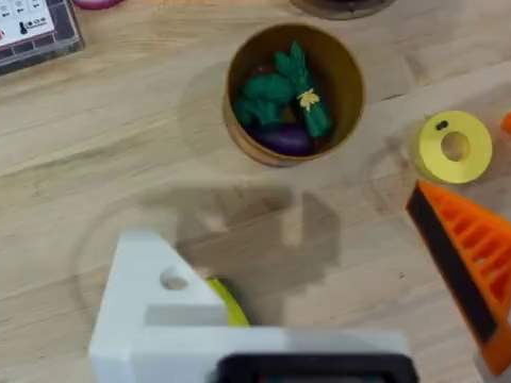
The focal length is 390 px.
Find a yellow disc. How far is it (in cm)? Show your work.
Location: (454, 127)
Opposite edges: (415, 141), (491, 153)
Size in the image = √((491 − 415)² + (153 − 141)²) = 77 px
True size ≈ 9.3 cm
Distance = focal length × true size ÷ size in the image = 390 × 9.3 ÷ 77 = 47.1 cm
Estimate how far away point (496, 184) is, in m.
0.49
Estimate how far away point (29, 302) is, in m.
0.44
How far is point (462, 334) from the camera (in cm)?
45.6
